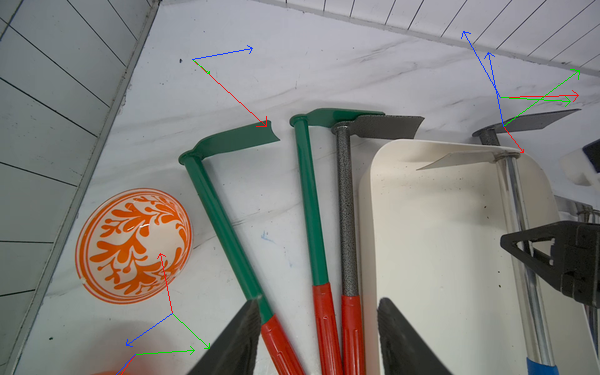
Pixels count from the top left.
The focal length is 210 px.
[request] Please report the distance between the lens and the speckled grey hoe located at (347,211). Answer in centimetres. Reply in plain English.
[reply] That's 29.9 centimeters.
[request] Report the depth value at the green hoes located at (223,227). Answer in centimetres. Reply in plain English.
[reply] Close to 27.0 centimeters.
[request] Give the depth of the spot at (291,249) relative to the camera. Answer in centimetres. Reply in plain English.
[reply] Depth: 29.6 centimeters.
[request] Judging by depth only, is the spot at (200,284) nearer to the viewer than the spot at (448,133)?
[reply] yes
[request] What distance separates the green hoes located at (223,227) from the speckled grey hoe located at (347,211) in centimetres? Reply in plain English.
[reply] It's about 16.7 centimeters.
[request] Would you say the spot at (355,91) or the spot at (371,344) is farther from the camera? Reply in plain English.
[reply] I'd go with the spot at (355,91).
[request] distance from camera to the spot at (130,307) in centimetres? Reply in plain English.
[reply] I'd say 25.7 centimeters.
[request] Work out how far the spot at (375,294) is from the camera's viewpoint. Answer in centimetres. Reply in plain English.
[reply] 23.9 centimeters, roughly.
